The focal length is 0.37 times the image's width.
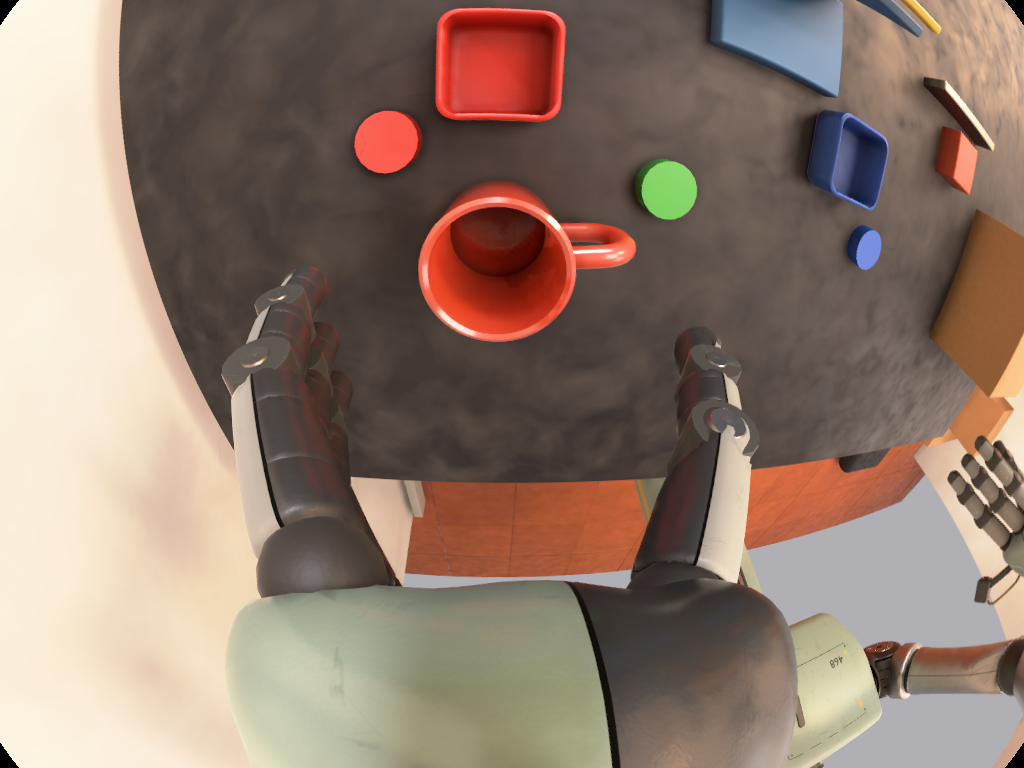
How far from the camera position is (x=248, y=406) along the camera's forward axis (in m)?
0.06

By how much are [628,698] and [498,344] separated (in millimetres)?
247

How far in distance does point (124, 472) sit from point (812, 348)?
684mm

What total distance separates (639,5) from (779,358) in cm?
29.3

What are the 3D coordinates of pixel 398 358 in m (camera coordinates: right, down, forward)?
(-0.083, -0.019, 0.268)

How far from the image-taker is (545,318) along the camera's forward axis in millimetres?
170

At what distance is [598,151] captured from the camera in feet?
0.60

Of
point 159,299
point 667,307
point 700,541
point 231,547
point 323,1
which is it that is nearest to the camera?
point 700,541

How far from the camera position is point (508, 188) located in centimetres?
16.1

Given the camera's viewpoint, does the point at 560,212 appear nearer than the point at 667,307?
Yes

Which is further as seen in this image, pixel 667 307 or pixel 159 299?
pixel 159 299

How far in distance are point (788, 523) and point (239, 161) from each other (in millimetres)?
3277

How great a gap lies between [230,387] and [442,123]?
181 millimetres

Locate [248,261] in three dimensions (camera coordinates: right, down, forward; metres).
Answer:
(-0.185, -0.086, 0.211)

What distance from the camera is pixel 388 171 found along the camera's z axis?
176 mm

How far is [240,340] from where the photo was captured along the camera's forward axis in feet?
0.82

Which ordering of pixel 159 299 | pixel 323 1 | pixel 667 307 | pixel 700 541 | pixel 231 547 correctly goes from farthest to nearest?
pixel 231 547 → pixel 159 299 → pixel 667 307 → pixel 323 1 → pixel 700 541

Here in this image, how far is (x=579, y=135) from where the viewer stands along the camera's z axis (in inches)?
6.96

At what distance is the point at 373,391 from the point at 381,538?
41.88 inches

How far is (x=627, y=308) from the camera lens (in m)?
0.25

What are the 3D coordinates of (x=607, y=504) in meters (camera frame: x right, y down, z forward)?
(0.473, 0.597, 1.763)

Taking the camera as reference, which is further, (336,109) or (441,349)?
(441,349)

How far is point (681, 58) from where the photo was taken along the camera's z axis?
14.2 centimetres
